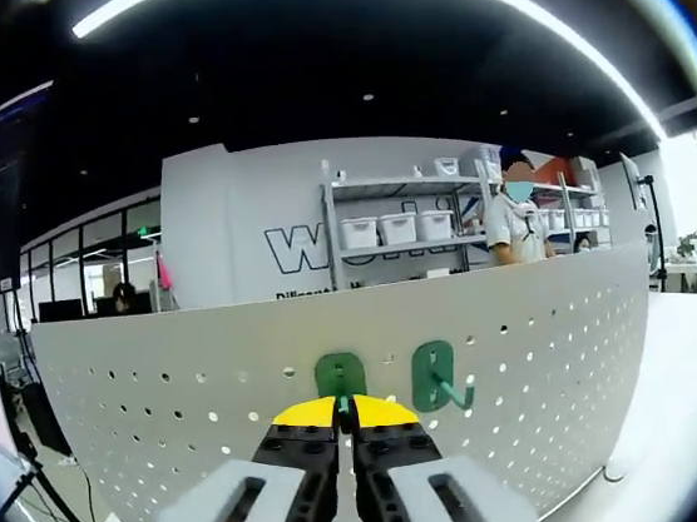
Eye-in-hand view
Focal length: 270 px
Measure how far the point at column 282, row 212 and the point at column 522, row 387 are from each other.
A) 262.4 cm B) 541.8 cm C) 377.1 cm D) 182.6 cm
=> A)
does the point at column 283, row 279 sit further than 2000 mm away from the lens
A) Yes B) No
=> A)
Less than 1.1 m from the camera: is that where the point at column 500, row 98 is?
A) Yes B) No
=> B)
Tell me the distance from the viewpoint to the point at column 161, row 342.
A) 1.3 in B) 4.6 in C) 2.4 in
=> B)
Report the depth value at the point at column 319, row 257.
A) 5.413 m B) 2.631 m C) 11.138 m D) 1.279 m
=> B)
